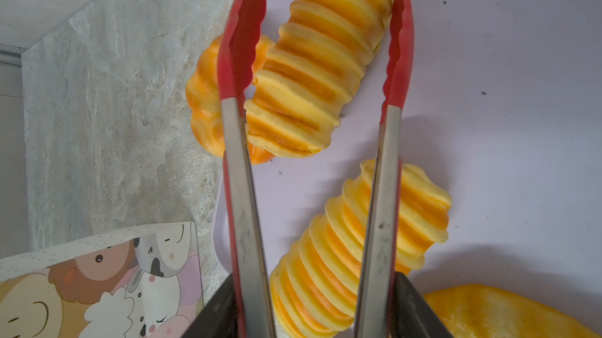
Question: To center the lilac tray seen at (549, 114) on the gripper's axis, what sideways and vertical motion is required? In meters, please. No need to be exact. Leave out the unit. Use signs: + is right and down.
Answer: 0.14, -0.03

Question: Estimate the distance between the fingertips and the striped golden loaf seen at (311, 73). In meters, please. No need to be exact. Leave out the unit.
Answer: 0.11

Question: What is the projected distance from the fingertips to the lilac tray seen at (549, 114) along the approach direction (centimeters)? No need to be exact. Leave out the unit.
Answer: 8

